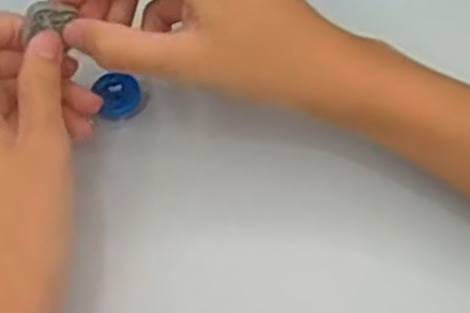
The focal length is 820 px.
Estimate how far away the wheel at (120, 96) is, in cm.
41.7
